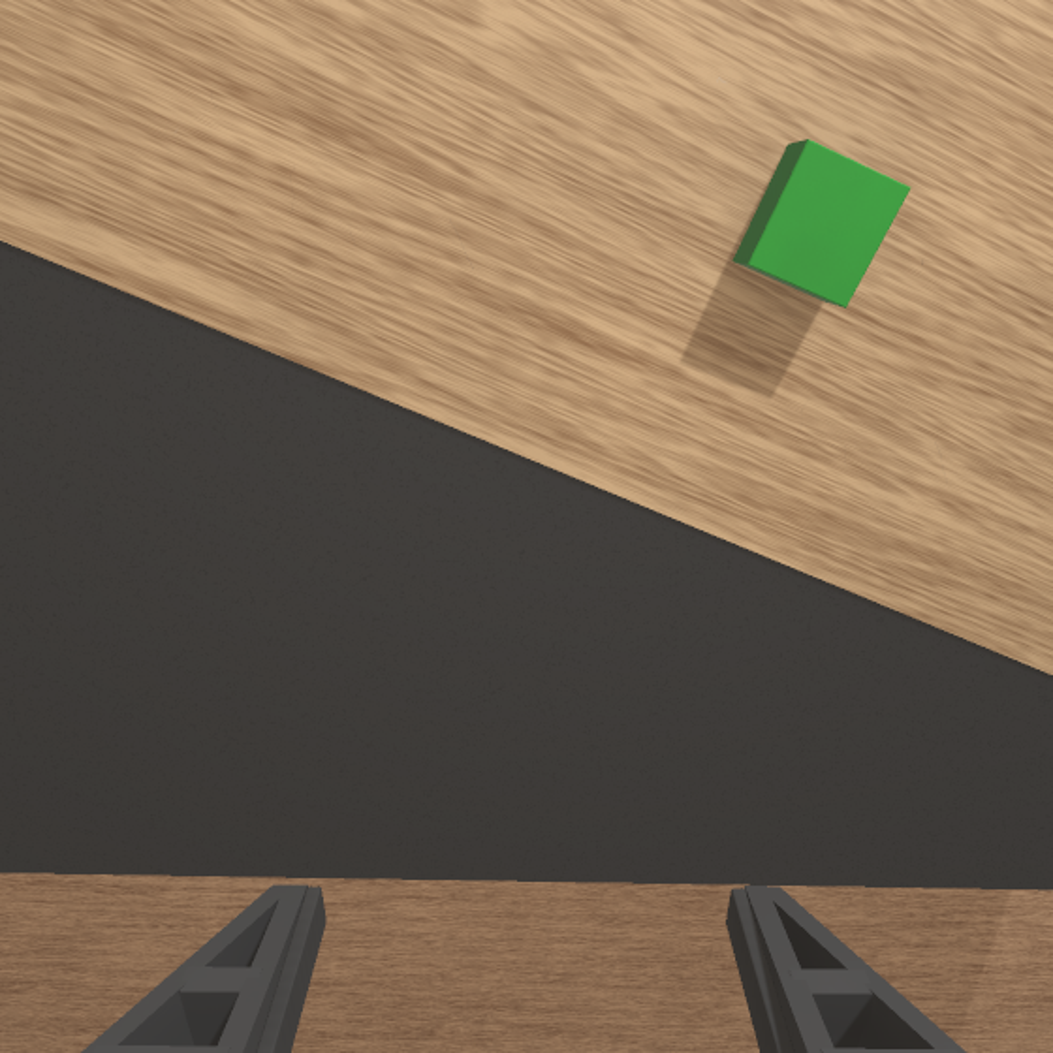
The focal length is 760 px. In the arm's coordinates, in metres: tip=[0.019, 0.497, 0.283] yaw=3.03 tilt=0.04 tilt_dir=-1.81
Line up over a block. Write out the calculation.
Block: at (820, 222)
Going straight down, the gripper lands at: (524, 441)
Offset right in the picture ~ 0.095 m
Offset up in the picture ~ 0.080 m
Picture right, in the arm's axes = (cos(yaw), sin(yaw)) = (cos(3.03), sin(3.03)) = (-0.994, 0.111)
Picture up, in the arm's axes = (-sin(yaw), cos(yaw)) = (-0.111, -0.994)
Move = offset right * picture right + offset up * picture up = 0.095 * (-0.994, 0.111) + 0.080 * (-0.111, -0.994) = (-0.103, -0.069) m
Target = tip + move = (0.019, 0.497) + (-0.103, -0.069) = (-0.084, 0.428) m
Length of the move = sqrt((-0.103)**2 + (-0.069)**2) = 0.124 m
Lined up before moving (within 0.02 m)? 0.124 >= 0.02, so no
